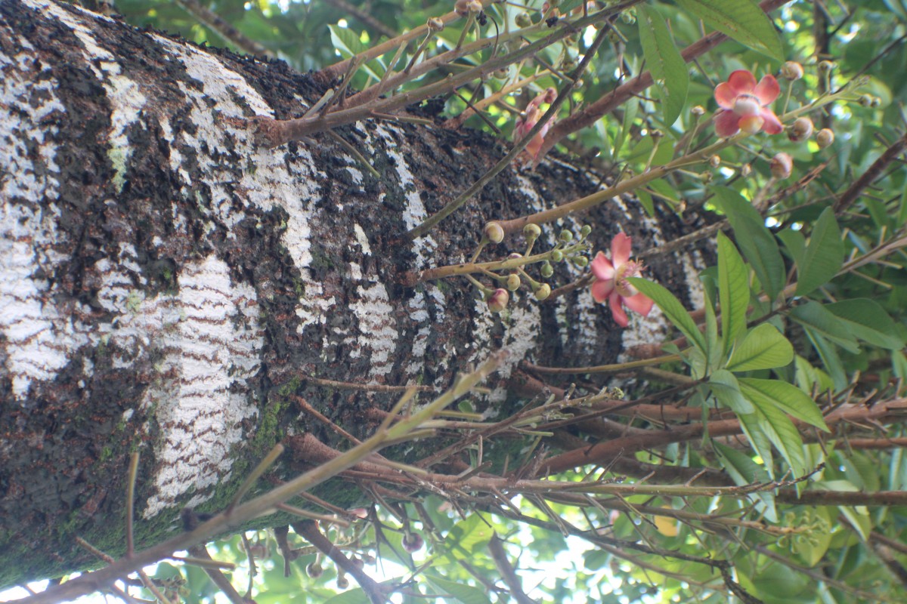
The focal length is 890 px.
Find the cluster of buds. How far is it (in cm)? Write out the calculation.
Position in the image: (520, 261)
Edge pixels: (476, 285), (591, 231)
Span in the image = √((591 - 476)² + (285 - 231)²) = 127 px
Physical span ≈ 11.8 cm
Depth = focal length · physical span / span in the image = 890 · 11.8 / 127 = 82.7 cm
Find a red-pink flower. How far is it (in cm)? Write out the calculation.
Position in the image: (618, 281)
Edge pixels: (611, 240), (626, 326)
Span in the image = √((626 - 611)² + (326 - 240)²) = 87 px
Physical span ≈ 9.3 cm
Depth = focal length · physical span / span in the image = 890 · 9.3 / 87 = 95.1 cm
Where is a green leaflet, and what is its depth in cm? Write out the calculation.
Position in the image: (732, 293)
Edge pixels: (722, 232), (730, 350)
Span in the image = √((730 - 722)² + (350 - 232)²) = 118 px
Physical span ≈ 11.5 cm
Depth = focal length · physical span / span in the image = 890 · 11.5 / 118 = 86.7 cm
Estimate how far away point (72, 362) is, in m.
0.623
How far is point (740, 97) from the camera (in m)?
0.926
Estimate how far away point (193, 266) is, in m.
0.683
